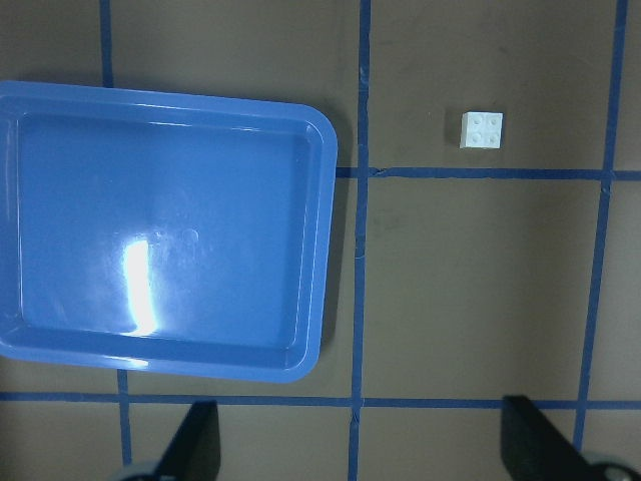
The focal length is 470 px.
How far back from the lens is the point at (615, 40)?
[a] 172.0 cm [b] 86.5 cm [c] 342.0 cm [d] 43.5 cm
[d] 43.5 cm

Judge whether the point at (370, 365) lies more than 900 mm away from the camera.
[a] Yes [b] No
[b] No

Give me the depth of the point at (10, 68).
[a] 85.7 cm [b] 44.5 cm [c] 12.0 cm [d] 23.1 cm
[b] 44.5 cm

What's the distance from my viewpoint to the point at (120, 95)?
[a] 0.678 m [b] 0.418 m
[b] 0.418 m

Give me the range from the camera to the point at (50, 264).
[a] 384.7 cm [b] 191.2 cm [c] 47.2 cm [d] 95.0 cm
[c] 47.2 cm

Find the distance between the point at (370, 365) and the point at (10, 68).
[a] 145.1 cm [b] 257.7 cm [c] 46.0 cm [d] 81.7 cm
[c] 46.0 cm

